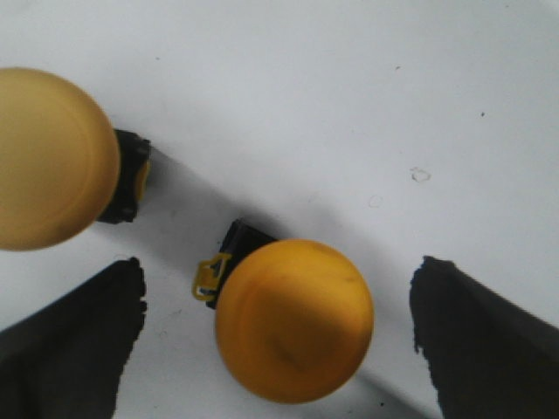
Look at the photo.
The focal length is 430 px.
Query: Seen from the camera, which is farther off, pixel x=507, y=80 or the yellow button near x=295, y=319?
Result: pixel x=507, y=80
